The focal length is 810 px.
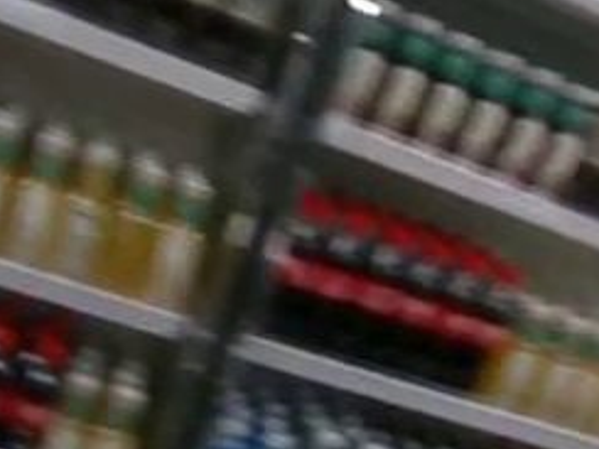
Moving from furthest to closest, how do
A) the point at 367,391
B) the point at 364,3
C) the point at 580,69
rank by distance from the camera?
the point at 580,69
the point at 367,391
the point at 364,3

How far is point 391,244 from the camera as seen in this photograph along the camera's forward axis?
135.2 centimetres

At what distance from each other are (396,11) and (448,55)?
0.350 feet

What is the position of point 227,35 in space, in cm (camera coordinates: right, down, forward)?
(-11.3, -28.4, 127.8)

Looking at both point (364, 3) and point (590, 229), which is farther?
point (590, 229)

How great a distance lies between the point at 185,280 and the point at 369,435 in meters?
0.504

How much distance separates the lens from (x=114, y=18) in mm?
1225

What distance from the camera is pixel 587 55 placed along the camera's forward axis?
162.3cm

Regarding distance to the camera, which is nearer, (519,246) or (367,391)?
(367,391)

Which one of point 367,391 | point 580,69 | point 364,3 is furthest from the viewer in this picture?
point 580,69

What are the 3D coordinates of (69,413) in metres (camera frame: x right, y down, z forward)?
(-0.365, 0.299, 1.245)

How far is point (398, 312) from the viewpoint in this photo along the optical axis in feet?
4.413

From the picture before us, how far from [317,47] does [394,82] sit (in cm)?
22.1

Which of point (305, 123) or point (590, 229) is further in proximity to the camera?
point (590, 229)

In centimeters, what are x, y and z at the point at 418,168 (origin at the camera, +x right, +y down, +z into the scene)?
(18.6, -8.5, 131.3)

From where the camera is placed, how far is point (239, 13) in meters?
1.260

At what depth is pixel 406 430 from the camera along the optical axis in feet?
5.214

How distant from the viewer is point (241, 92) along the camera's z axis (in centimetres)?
123.0

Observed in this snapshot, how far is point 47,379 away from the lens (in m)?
1.220

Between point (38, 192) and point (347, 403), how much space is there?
2.340 feet

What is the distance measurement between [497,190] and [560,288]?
0.525 m

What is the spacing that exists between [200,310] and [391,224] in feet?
1.232

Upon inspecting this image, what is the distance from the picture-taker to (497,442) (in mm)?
1628
